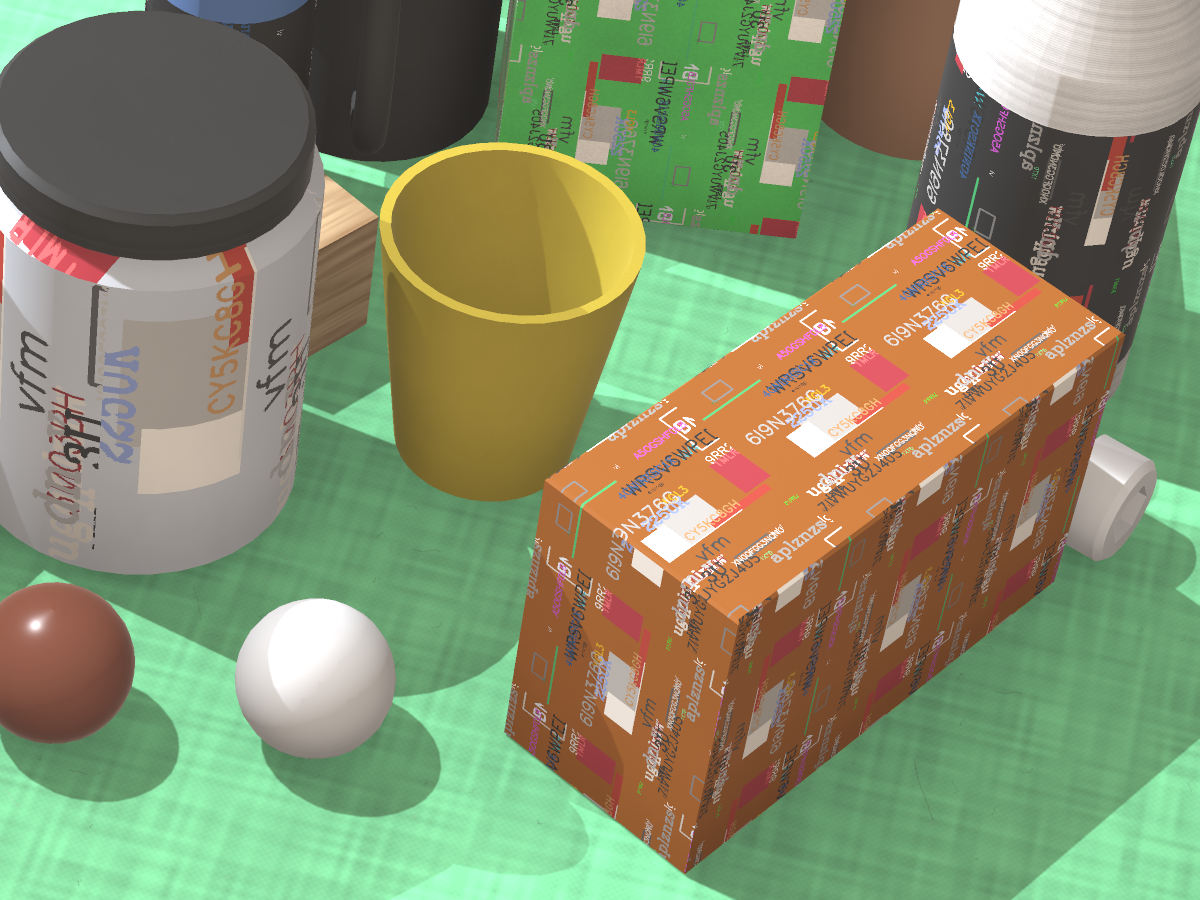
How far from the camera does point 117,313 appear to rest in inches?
40.32

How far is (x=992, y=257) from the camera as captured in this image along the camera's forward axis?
1084 millimetres

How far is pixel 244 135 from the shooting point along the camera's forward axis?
1.03 m

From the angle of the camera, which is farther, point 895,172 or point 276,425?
point 895,172

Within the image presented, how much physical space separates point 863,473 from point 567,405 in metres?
0.11

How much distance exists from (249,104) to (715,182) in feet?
0.67

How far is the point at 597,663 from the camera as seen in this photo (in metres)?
1.03

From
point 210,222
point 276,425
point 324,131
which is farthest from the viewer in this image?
point 324,131

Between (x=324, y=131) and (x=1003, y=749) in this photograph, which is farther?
(x=324, y=131)

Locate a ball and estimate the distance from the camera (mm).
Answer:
(61,663), 1026 mm

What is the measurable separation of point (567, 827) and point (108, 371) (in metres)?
0.16

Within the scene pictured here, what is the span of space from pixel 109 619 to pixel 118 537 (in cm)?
4.5

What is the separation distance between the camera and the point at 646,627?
1009 millimetres

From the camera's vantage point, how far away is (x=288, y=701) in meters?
1.03

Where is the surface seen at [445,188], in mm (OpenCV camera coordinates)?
(-41, -69, 1118)

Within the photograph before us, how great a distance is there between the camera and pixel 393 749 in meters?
1.07

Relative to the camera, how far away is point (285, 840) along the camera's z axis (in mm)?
1041

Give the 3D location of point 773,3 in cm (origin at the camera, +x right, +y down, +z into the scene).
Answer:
(4.7, -12.2, 115.9)
